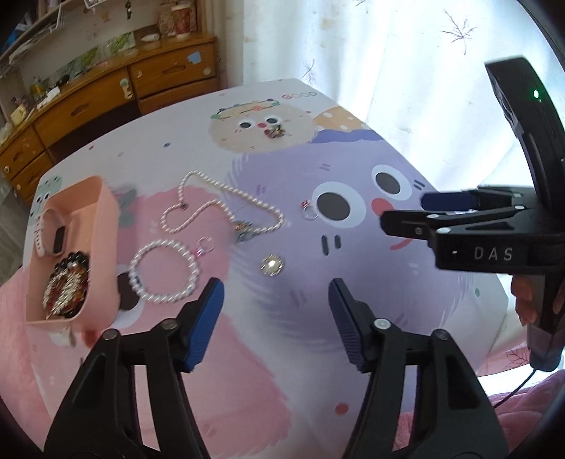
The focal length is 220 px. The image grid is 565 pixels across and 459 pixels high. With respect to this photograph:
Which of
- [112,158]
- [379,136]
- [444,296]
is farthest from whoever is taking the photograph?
[379,136]

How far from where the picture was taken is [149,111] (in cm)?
70.0

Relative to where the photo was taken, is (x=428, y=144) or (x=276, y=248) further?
(x=428, y=144)

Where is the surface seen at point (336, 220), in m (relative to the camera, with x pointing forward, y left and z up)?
(0.239, -0.066, 0.002)

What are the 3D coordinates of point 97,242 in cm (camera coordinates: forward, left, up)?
(16.0, 17.8, -2.1)

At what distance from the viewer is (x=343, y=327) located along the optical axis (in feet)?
0.28

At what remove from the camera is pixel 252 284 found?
7.66 inches

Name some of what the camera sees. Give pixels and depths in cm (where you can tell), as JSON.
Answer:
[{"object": "round pearl brooch", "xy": [272, 266], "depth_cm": 20.6}, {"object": "pearl bracelet", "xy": [164, 270]}, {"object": "pink box", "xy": [102, 247], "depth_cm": 16.7}, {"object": "wooden dresser", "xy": [106, 95]}, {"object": "pearl necklace", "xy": [226, 205]}, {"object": "pink watch", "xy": [49, 230]}]

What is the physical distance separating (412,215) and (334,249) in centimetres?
10.4

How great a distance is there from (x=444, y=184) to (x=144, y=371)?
0.46m

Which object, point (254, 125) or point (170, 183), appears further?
point (254, 125)

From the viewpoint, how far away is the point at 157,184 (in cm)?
25.2

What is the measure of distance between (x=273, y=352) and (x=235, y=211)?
0.15 metres

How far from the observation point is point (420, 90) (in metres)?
0.23

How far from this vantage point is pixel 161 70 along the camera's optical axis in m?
0.59

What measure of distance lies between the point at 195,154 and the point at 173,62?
0.65 m

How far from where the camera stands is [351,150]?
12.22 inches

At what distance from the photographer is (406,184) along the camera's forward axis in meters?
0.28
